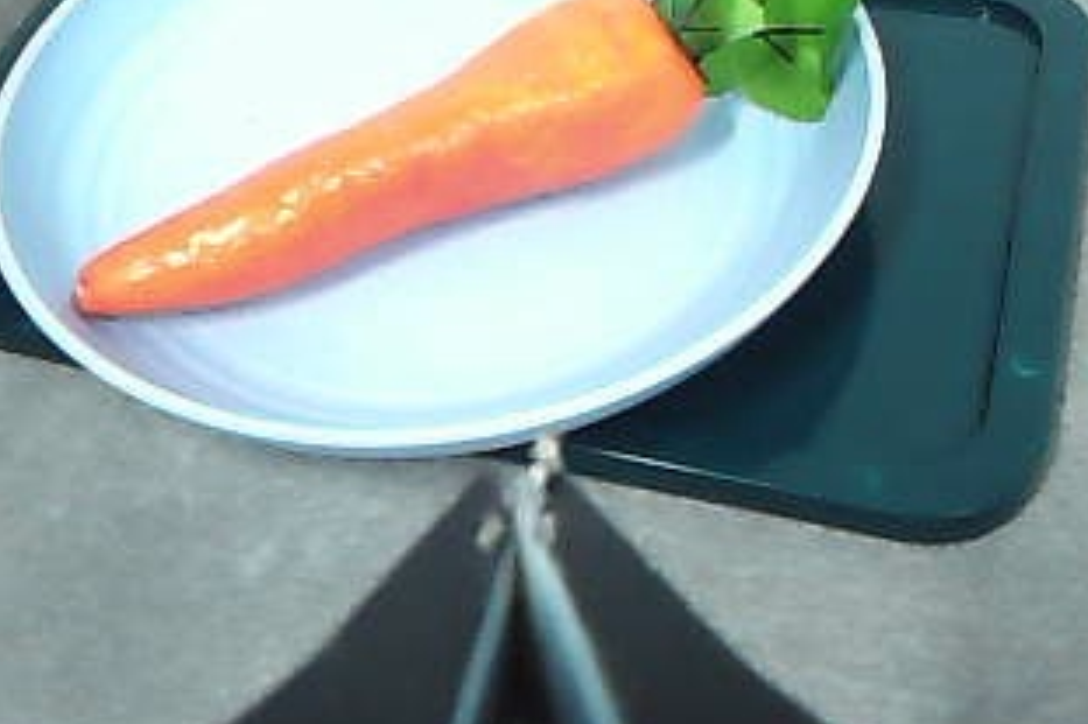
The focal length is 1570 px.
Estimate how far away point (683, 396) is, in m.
0.32
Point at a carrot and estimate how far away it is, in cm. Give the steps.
Location: (585, 89)
Edge pixels: (133, 313), (674, 43)
Apparent size = √((674 - 133)² + (313 - 43)²) = 605 px
Actual size ≈ 12.8 cm
Distance = focal length · actual size / apparent size = 1570 · 12.8 / 605 = 33.2 cm
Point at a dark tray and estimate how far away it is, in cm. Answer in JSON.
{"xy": [890, 407], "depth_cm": 31.4}
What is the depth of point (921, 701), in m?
0.28
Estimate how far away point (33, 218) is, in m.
0.34
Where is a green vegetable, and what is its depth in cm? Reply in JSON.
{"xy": [757, 1], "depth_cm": 34.6}
